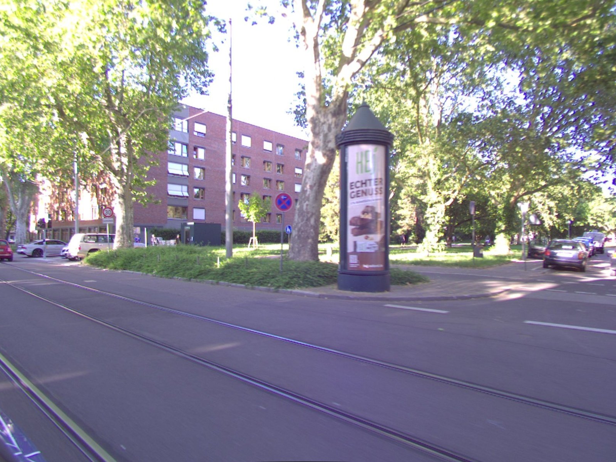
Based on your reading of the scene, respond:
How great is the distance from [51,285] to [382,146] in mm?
11344

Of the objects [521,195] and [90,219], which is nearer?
[521,195]

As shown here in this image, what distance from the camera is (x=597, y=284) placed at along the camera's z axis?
40.8ft

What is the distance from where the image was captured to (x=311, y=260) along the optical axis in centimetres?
1343

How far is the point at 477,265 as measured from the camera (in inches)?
707

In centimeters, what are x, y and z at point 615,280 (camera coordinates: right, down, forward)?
(1101, 173, 1383)

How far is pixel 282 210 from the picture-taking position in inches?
480

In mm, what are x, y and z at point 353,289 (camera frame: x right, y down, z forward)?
(1249, 1551, 10478)

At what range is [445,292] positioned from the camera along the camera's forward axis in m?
10.6

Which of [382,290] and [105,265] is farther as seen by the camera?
[105,265]

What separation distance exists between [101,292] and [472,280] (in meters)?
11.6

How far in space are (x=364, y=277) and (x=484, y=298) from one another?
10.4 feet

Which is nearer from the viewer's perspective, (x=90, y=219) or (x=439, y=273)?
(x=439, y=273)

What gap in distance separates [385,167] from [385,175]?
0.22m

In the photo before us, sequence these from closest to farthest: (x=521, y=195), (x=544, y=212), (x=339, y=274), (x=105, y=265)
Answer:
(x=339, y=274), (x=105, y=265), (x=521, y=195), (x=544, y=212)

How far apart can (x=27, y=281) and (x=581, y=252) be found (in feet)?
75.1

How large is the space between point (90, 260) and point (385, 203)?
61.7ft

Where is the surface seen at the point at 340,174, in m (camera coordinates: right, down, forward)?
(0.93, -1.53, 10.85)

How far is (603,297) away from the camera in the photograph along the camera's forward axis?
9.84 m

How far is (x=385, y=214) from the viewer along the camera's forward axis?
34.9 feet

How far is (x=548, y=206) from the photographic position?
75853 millimetres

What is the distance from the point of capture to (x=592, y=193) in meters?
36.4

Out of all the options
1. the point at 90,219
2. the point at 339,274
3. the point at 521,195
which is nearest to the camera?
the point at 339,274
